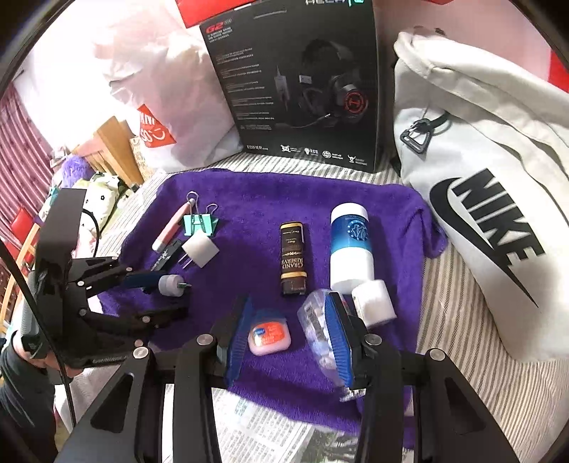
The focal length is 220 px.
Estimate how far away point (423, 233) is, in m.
0.165
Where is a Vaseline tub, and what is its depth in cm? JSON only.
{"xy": [269, 336], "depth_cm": 15.4}
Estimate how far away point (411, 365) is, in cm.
6.5
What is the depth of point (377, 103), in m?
0.181
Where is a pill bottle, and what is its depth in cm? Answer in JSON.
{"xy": [351, 252], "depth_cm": 16.3}
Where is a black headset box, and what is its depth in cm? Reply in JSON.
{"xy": [302, 82], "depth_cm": 19.4}
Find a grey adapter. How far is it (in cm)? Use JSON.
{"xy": [171, 285], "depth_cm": 19.5}
